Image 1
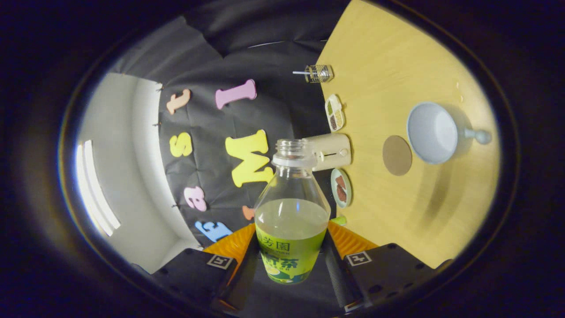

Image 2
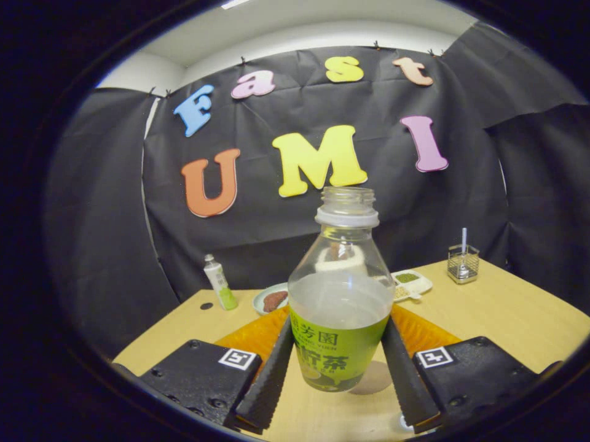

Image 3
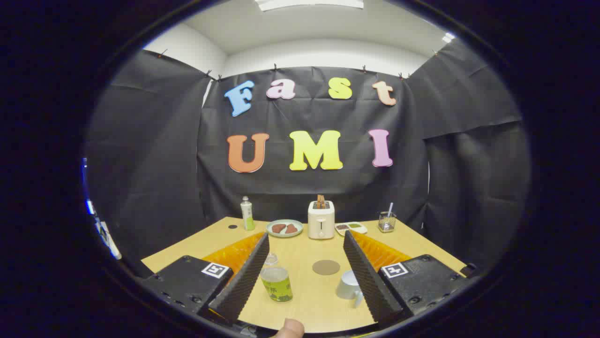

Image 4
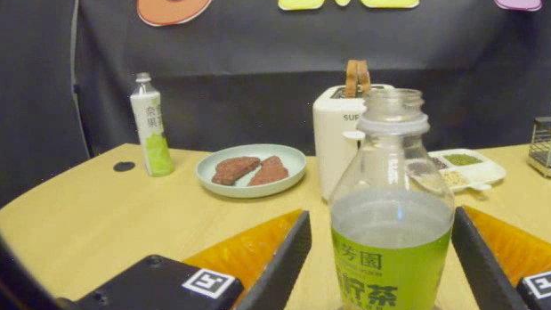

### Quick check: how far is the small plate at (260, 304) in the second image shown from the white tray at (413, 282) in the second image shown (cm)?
45.4 centimeters

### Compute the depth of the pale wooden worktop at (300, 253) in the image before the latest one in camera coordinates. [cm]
50.3 centimeters

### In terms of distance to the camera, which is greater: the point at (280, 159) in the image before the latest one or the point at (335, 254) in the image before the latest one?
the point at (280, 159) in the image before the latest one

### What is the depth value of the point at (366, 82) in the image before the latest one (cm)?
95.9 centimeters

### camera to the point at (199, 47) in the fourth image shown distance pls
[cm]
64.2 centimeters

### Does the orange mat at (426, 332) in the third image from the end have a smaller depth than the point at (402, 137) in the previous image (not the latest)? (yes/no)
yes

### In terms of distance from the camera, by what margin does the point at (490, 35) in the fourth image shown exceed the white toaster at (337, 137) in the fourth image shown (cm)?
12.0 centimeters

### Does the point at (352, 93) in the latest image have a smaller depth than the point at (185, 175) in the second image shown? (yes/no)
yes

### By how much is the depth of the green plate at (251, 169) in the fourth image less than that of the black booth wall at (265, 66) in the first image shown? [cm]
14.3 centimeters

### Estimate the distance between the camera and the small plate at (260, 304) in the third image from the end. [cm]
54.1 centimeters

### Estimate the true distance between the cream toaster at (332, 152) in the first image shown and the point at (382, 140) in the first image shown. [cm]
18.8 centimeters

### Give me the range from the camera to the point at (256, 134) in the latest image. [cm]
67.1 centimeters

